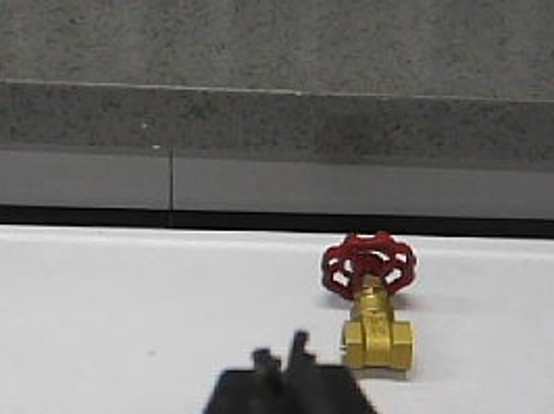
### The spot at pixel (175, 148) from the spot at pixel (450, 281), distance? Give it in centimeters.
17.9 cm.

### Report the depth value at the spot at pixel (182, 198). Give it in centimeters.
62.6 cm.

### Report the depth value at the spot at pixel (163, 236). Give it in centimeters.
62.7 cm.

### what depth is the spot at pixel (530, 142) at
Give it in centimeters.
59.7 cm.

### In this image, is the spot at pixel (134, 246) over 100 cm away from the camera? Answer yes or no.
No.

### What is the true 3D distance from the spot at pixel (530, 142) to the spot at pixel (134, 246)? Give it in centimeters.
24.3 cm.

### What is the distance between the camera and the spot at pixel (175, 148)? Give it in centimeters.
60.3 cm.

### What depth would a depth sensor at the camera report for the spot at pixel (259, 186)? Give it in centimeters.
62.0 cm.

